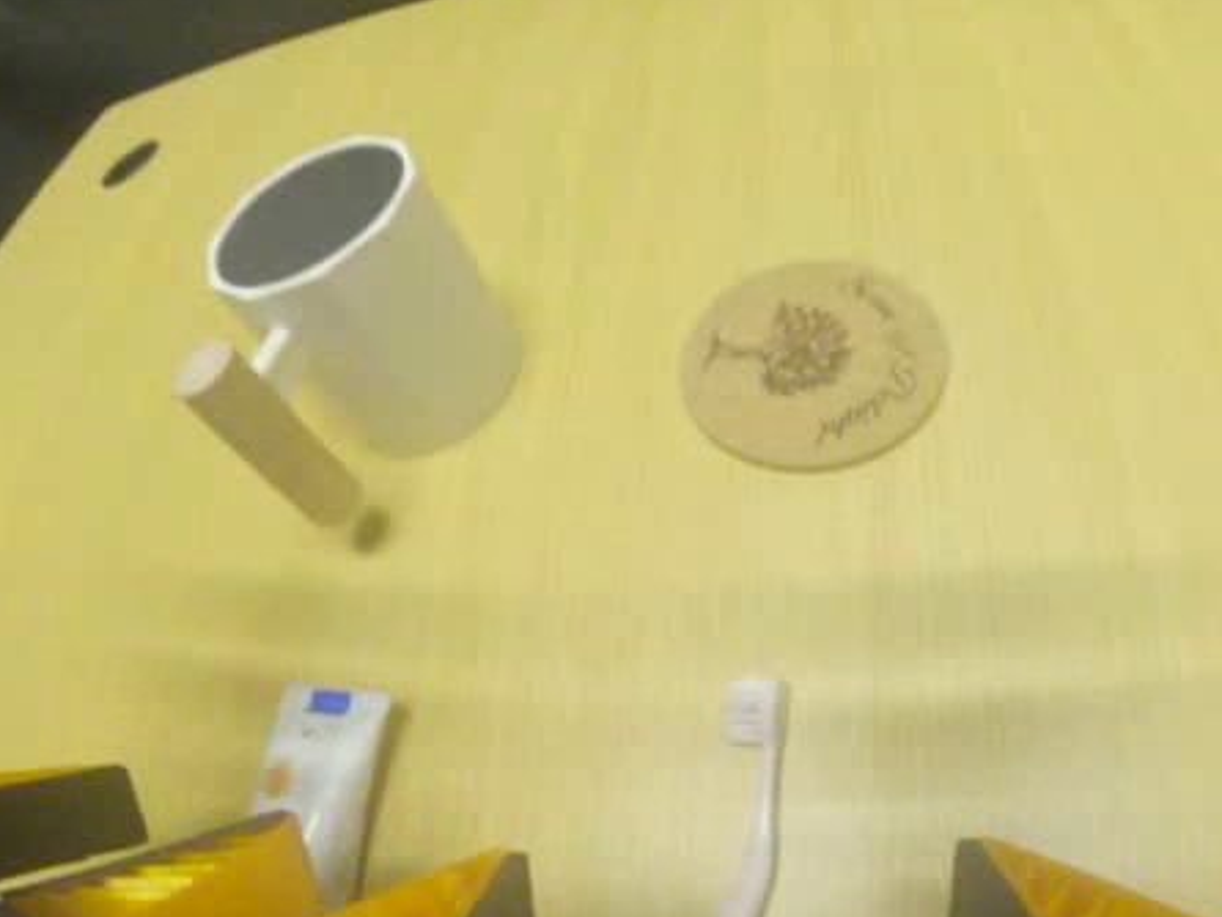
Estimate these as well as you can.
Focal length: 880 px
- If a hook dragged the cup horizontally until it reached the nearer side edge of the picture, would it move right or left?
- left
- Imagine wiping the image blank with a sideways stroke beginning at the left border. Does the cup vanish ahead of the centre point?
- yes
